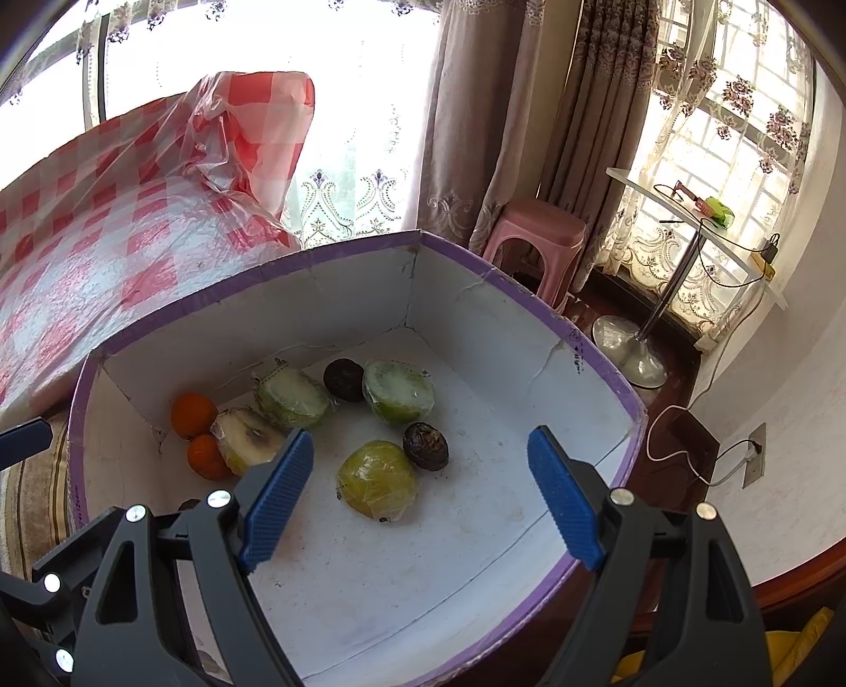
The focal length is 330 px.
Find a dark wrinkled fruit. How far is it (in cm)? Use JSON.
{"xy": [426, 447], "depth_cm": 23.1}
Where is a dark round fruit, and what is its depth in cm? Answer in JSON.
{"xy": [344, 379], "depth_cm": 26.6}
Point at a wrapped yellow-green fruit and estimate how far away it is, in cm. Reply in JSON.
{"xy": [378, 479], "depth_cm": 21.1}
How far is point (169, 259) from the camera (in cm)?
21.9
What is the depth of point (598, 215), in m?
1.14
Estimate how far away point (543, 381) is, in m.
0.24
